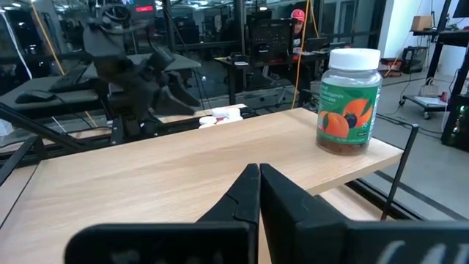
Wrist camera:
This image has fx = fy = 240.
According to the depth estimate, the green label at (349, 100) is 259 mm from the camera.
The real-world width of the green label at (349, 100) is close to 60 mm.
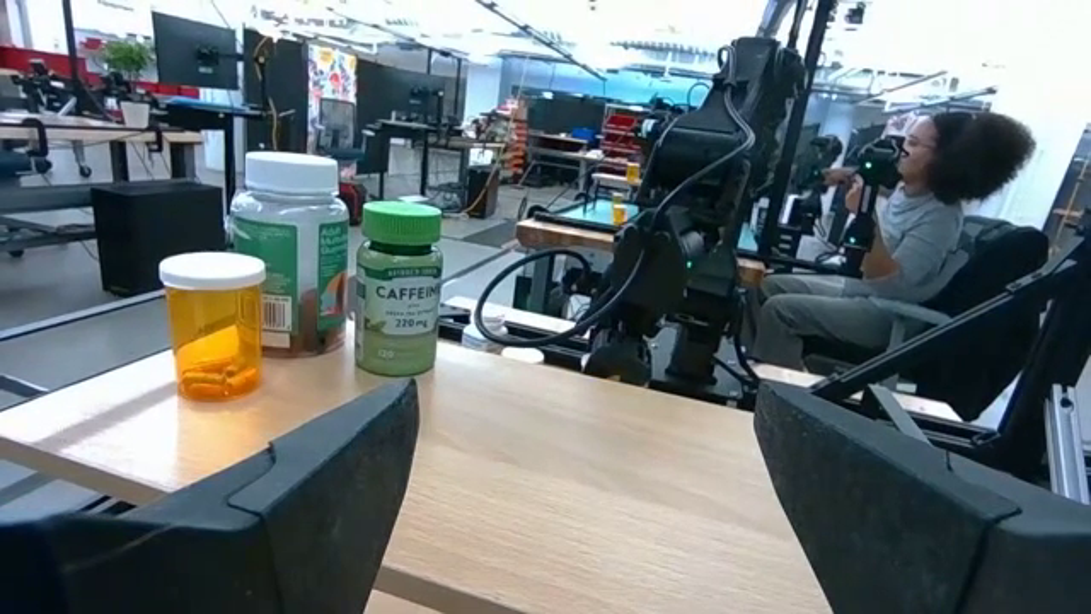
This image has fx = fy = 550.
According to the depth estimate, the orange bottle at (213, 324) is 267 mm from the camera.
